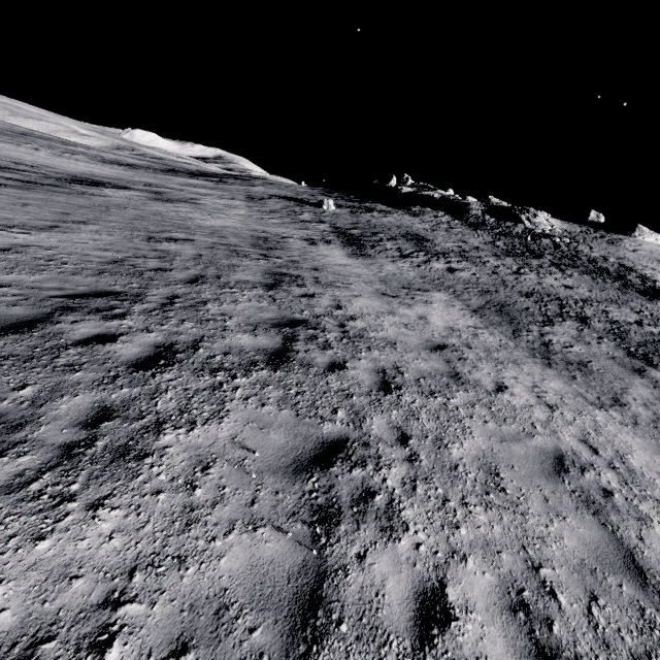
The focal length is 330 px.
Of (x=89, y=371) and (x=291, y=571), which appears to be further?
(x=89, y=371)

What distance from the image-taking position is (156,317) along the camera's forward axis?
654 cm

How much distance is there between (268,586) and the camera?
2.87 metres

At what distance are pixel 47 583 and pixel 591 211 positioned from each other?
71.2 m

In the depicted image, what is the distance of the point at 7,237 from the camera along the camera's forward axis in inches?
328

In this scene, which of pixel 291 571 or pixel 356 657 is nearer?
pixel 356 657

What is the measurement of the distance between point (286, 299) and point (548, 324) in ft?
38.8

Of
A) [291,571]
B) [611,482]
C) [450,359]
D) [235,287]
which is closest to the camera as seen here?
[291,571]

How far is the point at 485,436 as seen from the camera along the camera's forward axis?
5.73 metres

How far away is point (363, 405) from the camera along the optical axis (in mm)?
5613

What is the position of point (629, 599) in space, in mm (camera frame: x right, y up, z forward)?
(3301, -2972, 3637)

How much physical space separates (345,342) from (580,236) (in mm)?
46736

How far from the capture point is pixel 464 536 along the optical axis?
383cm

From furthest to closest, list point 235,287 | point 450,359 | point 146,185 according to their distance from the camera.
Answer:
point 146,185
point 235,287
point 450,359

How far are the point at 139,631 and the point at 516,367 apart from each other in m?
9.79

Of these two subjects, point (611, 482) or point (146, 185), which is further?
point (146, 185)

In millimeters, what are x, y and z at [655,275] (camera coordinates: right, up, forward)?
(29655, 4935, 30078)

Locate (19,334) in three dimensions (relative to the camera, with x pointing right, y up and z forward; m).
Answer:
(-4.74, -0.07, 5.04)

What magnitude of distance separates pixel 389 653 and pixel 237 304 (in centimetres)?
686

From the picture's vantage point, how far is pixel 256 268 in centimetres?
1136

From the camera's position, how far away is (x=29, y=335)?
16.6 feet

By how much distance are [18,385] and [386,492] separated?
15.7ft

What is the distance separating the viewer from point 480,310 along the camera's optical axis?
1445 cm
